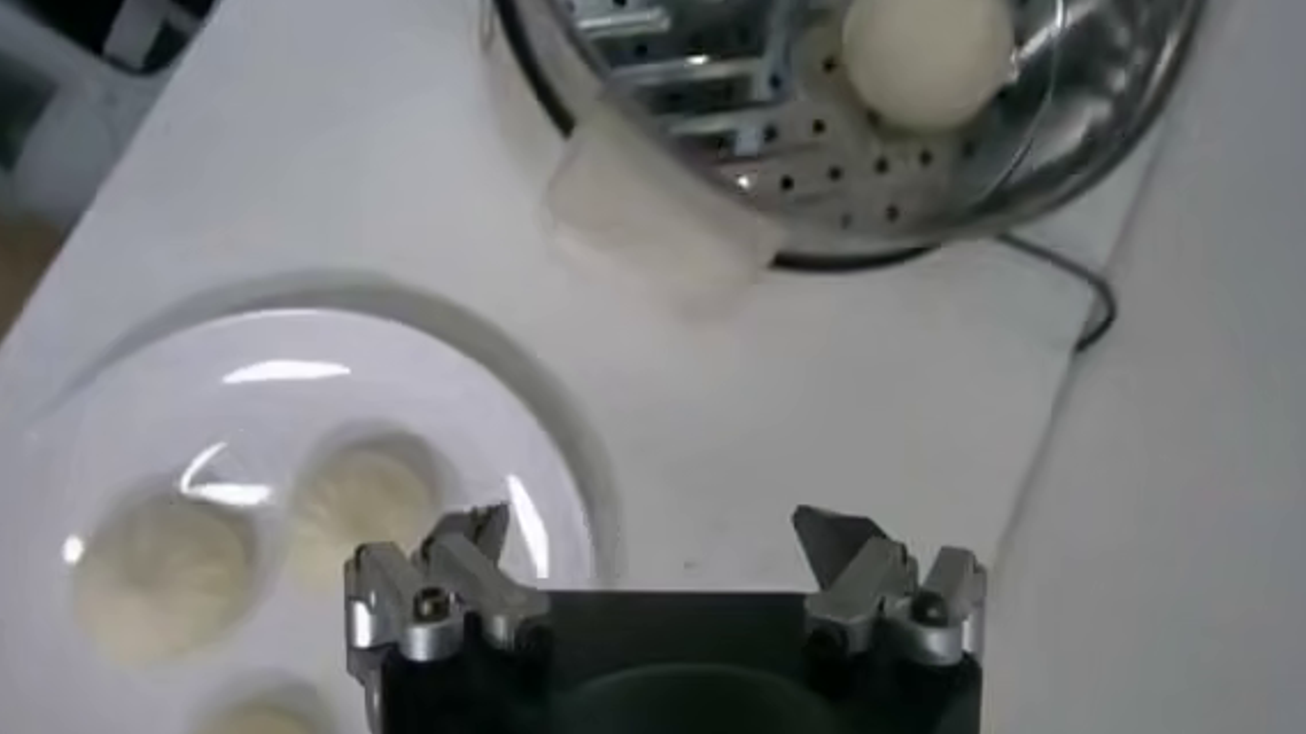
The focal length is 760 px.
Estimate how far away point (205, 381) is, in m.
0.402
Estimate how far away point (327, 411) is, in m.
0.421
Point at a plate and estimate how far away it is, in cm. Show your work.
Location: (230, 404)
Edge pixels: (274, 313), (274, 698)
Span in pixels = 698 - 313 = 385 px
Physical span ≈ 20.9 cm
Distance from the camera = focal length · physical span / span in pixels = 760 · 20.9 / 385 = 41.3 cm
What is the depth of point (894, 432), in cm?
50.6
